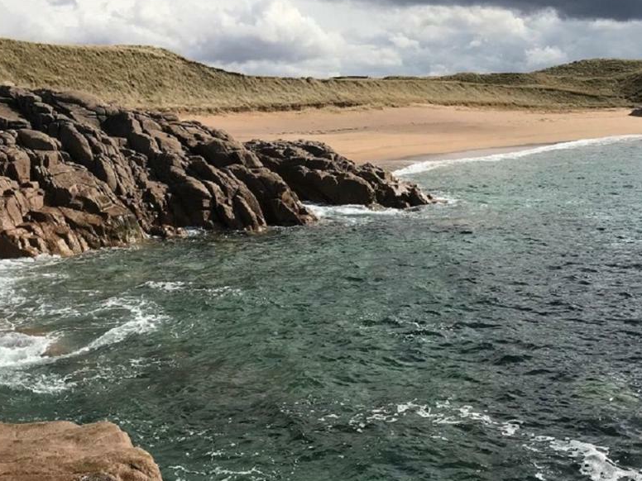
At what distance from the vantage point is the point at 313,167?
162 ft

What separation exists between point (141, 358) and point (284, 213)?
69.5 feet

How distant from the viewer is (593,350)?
21.1 m

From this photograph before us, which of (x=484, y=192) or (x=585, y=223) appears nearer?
(x=585, y=223)

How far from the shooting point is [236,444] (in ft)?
53.5

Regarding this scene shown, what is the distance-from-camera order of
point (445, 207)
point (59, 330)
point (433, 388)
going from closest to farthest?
point (433, 388) < point (59, 330) < point (445, 207)

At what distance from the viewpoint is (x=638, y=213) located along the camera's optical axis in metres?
42.4

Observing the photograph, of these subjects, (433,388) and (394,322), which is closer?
(433,388)

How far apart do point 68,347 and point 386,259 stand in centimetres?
1494

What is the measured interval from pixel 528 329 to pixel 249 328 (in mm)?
8868

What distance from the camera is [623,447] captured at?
1568 centimetres

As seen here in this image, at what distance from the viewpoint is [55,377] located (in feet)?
65.2

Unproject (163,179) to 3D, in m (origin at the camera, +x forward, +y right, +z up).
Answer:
(41.74, -8.96, 3.47)

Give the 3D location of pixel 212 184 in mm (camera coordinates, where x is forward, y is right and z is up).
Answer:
(41539, -6164, 3175)

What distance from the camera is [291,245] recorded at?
36.0m

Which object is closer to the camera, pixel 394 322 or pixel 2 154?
pixel 394 322

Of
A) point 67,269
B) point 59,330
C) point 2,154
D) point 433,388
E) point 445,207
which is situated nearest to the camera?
point 433,388

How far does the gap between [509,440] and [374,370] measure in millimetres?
4909

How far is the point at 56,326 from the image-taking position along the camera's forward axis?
24002 millimetres

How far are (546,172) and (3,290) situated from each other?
46778mm

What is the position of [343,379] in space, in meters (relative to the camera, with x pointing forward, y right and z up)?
(19.58, 0.61, -3.72)

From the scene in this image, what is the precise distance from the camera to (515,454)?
51.0ft

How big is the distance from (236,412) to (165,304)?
31.0 feet
